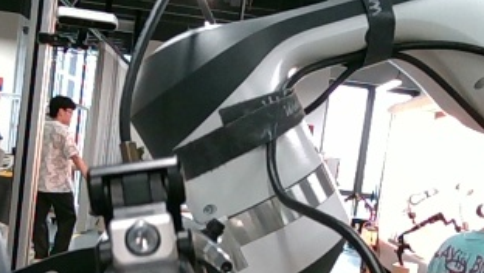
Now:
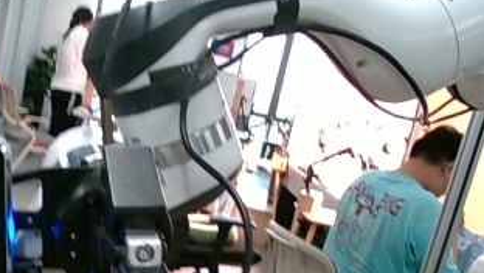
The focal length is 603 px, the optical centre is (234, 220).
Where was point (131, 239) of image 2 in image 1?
moved
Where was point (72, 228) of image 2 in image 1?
moved
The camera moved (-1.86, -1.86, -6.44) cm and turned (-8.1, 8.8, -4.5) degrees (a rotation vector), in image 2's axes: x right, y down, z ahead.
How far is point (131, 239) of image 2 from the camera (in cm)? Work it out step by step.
In image 1: it moved, so can't triangulate
Estimated depth ~ 35.9 cm
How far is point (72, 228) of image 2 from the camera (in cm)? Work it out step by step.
In image 1: it moved, so can't triangulate
Estimated depth ~ 39.0 cm
